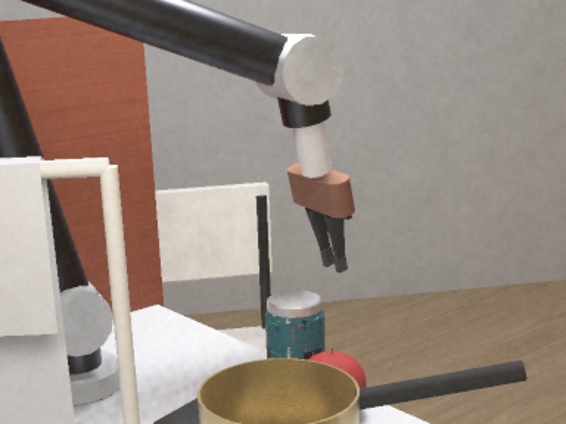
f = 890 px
[INFO] nearer item, point (451, 423) vs the jar at pixel (295, 324): the jar at pixel (295, 324)
[INFO] viewer distance to point (148, 343): 51.8 inches
[INFO] point (298, 37) depth value: 44.8 inches
[INFO] farther of point (240, 368) and point (93, 283): point (93, 283)
[INFO] point (210, 384) distance from viewpoint: 37.9 inches
[INFO] point (268, 329) depth: 44.4 inches
